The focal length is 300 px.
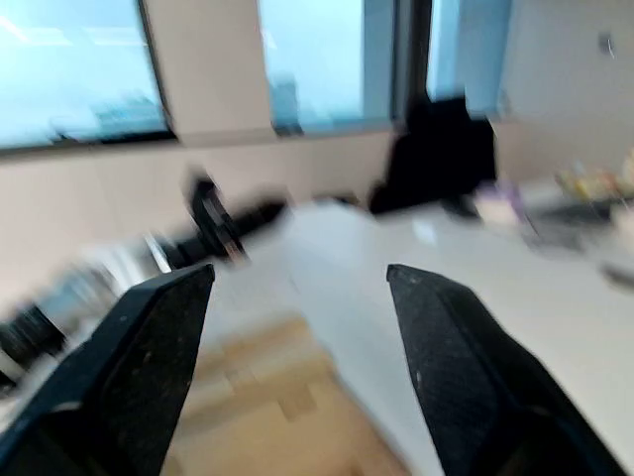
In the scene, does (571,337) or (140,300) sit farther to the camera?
(571,337)

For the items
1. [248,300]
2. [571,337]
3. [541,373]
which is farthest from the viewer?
[248,300]

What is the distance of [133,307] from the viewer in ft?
0.22

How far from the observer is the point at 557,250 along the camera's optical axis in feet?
2.05

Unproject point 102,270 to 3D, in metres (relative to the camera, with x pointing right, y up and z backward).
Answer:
(-0.199, -0.014, -0.292)

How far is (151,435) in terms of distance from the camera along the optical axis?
66 millimetres

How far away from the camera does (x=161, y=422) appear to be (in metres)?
0.07

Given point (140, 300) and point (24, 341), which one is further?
point (24, 341)

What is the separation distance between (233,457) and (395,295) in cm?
24.5

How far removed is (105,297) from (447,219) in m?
0.81

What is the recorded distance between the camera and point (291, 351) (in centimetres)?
37.8

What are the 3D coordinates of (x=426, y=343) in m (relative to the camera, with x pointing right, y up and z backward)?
(0.030, -0.022, -0.076)

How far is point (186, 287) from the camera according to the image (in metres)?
0.08

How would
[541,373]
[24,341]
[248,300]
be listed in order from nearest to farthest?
[541,373] → [24,341] → [248,300]

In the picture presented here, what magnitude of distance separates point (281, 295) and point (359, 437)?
0.29 metres

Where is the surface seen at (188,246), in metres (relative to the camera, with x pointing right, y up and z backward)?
(-0.126, 0.009, -0.315)

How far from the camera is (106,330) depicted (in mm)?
63

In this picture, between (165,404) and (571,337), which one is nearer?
(165,404)

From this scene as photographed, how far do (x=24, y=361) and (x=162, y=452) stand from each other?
0.923 ft

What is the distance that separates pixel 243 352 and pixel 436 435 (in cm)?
34.7

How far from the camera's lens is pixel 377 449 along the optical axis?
0.26 metres

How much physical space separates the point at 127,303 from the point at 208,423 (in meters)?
0.27

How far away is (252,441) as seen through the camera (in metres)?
0.27
